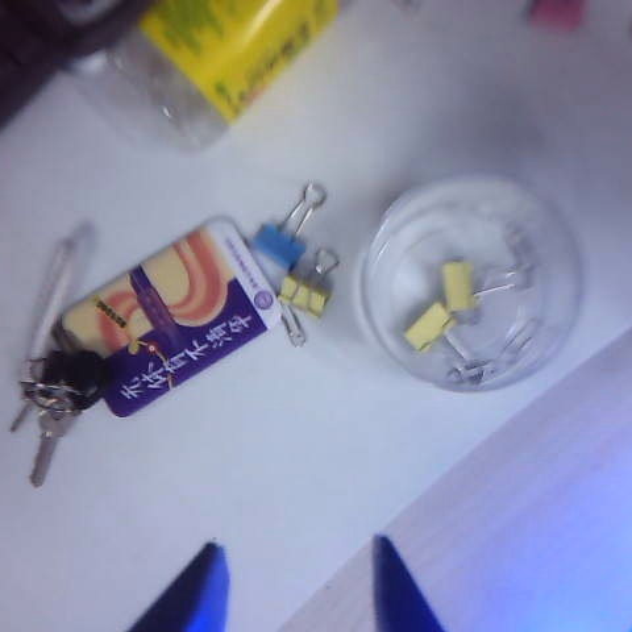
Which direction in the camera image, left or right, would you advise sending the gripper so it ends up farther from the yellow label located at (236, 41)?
right

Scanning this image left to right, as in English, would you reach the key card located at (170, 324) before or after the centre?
before

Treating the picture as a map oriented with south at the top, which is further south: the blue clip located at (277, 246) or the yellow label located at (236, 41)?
the yellow label

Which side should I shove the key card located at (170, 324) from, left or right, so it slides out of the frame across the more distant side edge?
left

